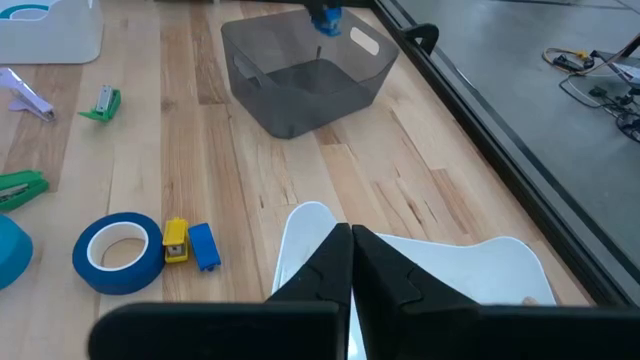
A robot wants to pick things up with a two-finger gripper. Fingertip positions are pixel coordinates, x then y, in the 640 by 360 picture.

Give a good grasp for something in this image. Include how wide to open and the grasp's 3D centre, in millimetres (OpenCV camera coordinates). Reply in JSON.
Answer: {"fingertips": [[142, 209], [145, 303]], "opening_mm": 87, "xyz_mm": [-147, 59, 270]}

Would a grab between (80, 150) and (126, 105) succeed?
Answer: No

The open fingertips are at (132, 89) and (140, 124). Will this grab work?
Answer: No

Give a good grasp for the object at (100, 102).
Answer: [[88, 107], [124, 113]]

